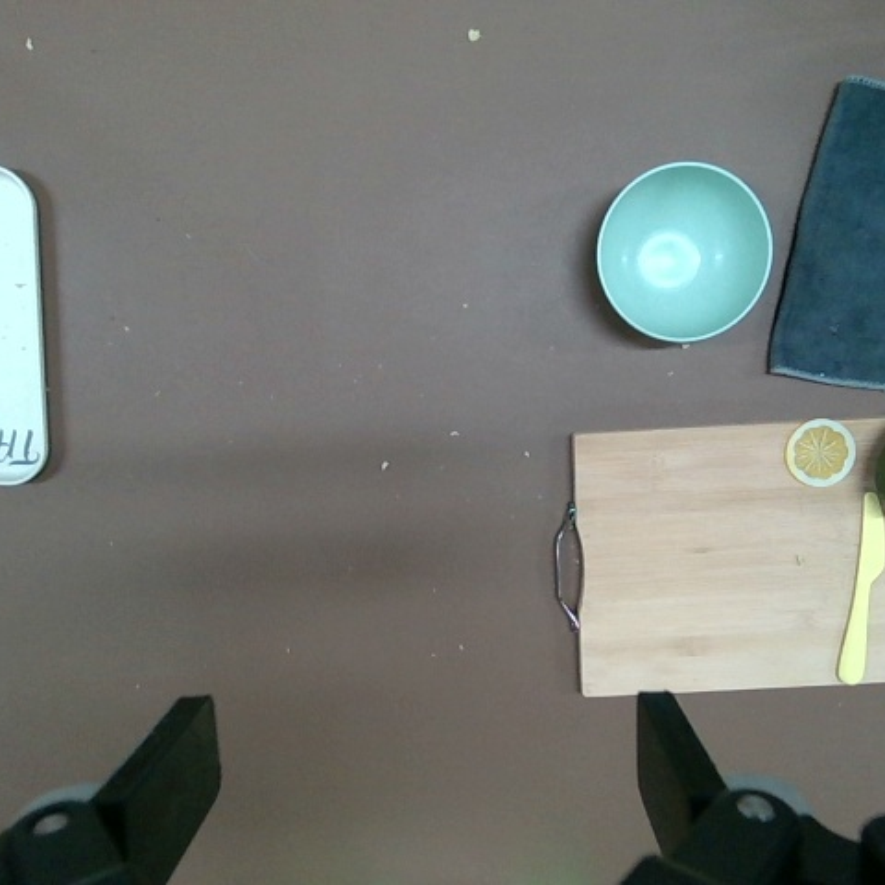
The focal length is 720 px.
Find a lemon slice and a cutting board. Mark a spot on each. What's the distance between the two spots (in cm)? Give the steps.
Lemon slice: at (823, 447), depth ≈ 59.5 cm
Cutting board: at (719, 563), depth ≈ 61.2 cm
Offset across the image ≈ 12.9 cm
Depth offset = 61.2 − 59.5 = 1.7 cm
Distance = √(offset across the image² + depth offset²) = √(12.9² + 1.7²) = 13.0 cm
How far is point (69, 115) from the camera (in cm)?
57.8
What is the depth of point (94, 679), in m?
0.65
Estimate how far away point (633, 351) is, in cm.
60.1
